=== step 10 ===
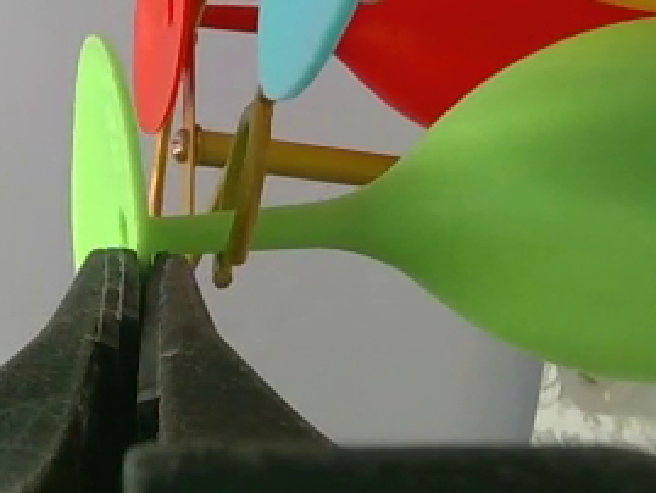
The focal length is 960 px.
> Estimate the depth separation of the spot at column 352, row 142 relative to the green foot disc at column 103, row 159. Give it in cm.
57.4
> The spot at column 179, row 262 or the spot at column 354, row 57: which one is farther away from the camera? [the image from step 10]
spot at column 354, row 57
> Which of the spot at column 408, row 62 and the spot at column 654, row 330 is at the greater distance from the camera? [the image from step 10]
spot at column 408, row 62
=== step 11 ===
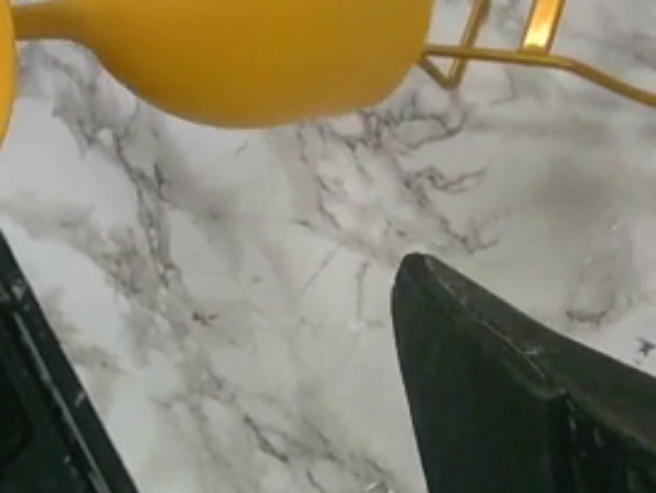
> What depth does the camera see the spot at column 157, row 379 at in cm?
47.3
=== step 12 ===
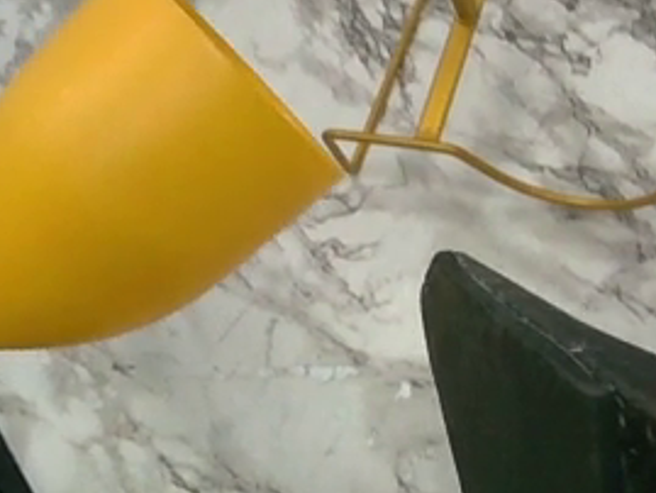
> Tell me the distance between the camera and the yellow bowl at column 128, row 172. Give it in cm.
21.6
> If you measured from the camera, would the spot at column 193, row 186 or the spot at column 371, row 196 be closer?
spot at column 193, row 186
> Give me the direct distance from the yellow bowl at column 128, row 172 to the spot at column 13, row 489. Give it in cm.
34.3
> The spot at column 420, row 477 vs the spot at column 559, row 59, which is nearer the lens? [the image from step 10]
spot at column 420, row 477
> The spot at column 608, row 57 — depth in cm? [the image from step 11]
41.0
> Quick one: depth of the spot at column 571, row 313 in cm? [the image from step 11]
38.7
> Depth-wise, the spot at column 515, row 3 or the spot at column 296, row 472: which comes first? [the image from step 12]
spot at column 296, row 472
